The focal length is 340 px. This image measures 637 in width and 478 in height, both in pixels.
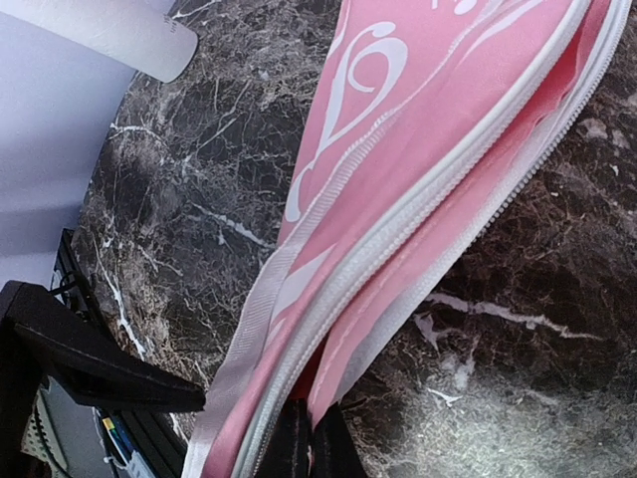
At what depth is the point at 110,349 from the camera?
0.329ft

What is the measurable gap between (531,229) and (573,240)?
2.1 cm

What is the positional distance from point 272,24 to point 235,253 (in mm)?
191

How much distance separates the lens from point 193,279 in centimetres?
25.2

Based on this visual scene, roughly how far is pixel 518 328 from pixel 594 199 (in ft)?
0.230

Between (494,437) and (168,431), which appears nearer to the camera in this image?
(494,437)

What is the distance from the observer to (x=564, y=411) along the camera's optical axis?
0.368 feet

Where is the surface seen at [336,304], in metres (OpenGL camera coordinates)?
(0.008, -0.018, -0.093)

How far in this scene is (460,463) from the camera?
0.134m

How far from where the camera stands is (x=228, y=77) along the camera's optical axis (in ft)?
0.869

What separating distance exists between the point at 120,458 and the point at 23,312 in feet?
1.097

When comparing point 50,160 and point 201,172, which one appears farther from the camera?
point 50,160

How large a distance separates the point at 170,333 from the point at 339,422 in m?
0.224

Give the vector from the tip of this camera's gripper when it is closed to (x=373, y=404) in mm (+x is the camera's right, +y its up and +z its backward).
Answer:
(34, -35, -71)

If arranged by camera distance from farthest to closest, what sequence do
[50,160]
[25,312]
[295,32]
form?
1. [50,160]
2. [295,32]
3. [25,312]

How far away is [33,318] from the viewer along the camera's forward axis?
0.090 m

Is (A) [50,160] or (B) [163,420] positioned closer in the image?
(B) [163,420]

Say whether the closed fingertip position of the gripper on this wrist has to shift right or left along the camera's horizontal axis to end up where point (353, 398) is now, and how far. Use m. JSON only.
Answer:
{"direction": "right", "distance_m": 0.024}

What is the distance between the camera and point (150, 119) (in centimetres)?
33.0

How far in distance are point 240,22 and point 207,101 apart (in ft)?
0.281

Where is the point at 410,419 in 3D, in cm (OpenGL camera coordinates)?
(5.2, -9.2, -15.2)

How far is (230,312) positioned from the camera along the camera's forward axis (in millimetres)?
227

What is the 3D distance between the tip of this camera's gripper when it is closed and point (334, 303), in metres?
0.035

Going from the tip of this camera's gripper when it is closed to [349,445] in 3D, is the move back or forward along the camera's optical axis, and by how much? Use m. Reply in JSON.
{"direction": "back", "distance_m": 0.026}

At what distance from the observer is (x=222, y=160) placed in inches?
9.89

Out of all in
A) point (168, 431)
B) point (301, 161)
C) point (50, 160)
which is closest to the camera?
point (301, 161)

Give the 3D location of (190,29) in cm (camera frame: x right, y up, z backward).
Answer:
(-13.5, 23.9, -32.2)
